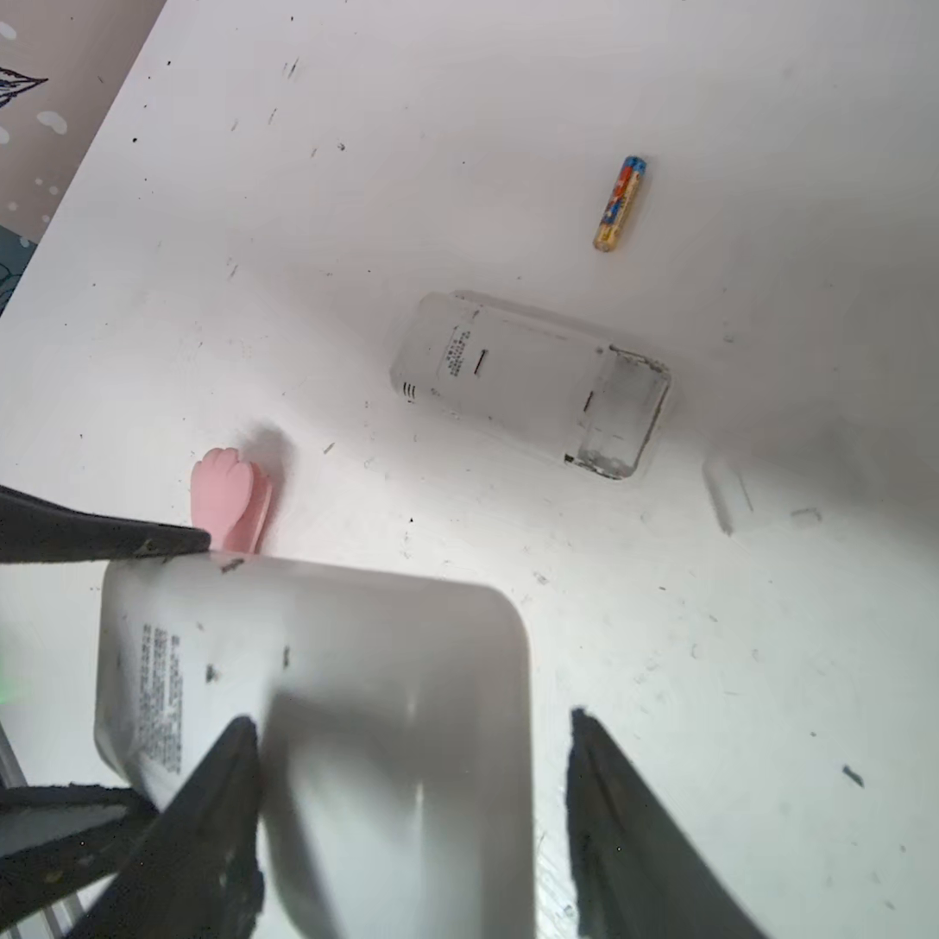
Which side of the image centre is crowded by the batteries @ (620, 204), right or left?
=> Right
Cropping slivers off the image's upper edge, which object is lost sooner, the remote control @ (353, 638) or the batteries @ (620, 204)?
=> The batteries
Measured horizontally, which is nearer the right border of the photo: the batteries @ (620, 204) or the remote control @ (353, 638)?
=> The batteries
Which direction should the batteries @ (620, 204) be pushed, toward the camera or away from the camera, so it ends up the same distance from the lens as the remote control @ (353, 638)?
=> Toward the camera
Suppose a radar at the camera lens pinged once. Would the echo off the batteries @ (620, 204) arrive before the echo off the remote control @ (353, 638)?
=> No
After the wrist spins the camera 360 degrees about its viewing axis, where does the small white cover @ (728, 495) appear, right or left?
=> Right
